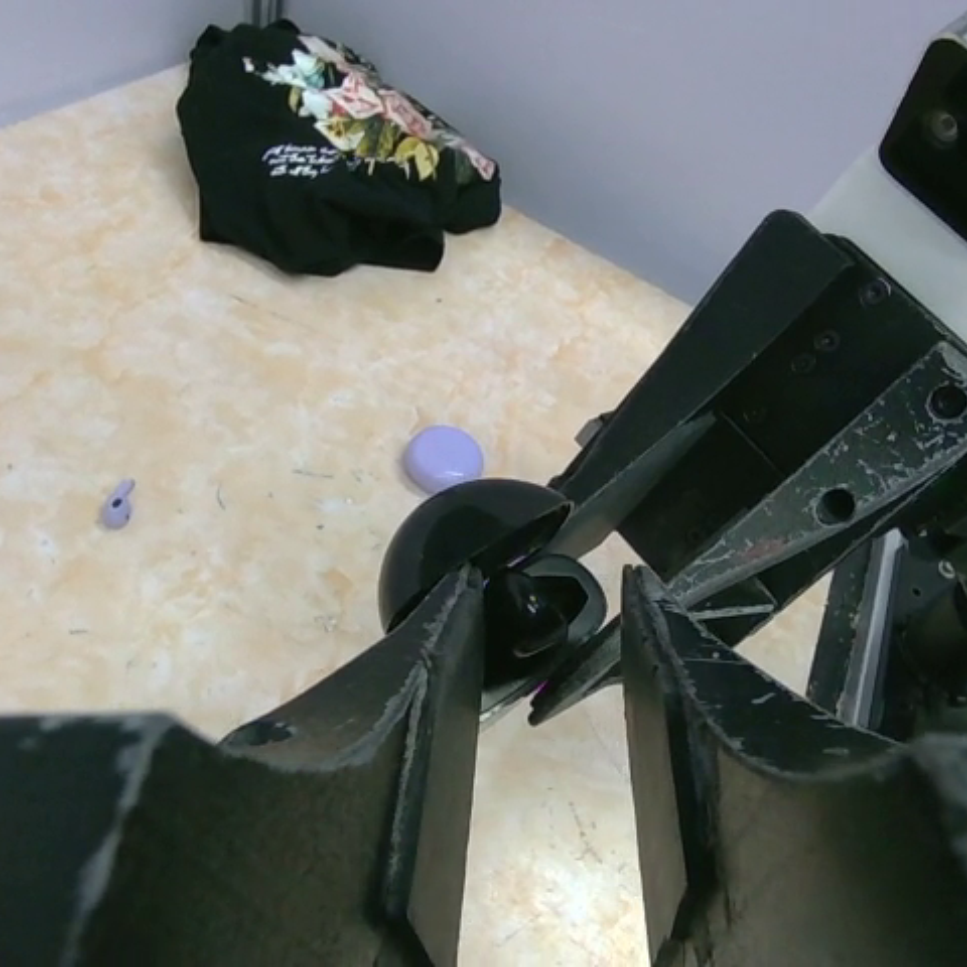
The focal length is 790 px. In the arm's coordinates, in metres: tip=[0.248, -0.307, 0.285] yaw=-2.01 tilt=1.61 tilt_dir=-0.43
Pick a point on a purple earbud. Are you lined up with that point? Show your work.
Purple earbud: pixel (115, 512)
Where the gripper would land if lowered straight down: (544, 606)
Offset right in the picture ≈ -0.178 m
Offset up in the picture ≈ 0.178 m
Picture right, in the arm's axes = (cos(yaw), sin(yaw)) = (cos(-2.01), sin(-2.01)) = (-0.425, -0.905)
Picture up, in the arm's axes = (-sin(yaw), cos(yaw)) = (0.905, -0.425)
Move = offset right × picture right + offset up × picture up = -0.178 × (-0.425, -0.905) + 0.178 × (0.905, -0.425) = (0.237, 0.085) m
New position = tip + move = (0.248, -0.307) + (0.237, 0.085) = (0.485, -0.222) m
Length of the move = √(0.237² + 0.085²) = 0.252 m
Lined up (within 0.02 m)? 0.252 ≥ 0.02, so no
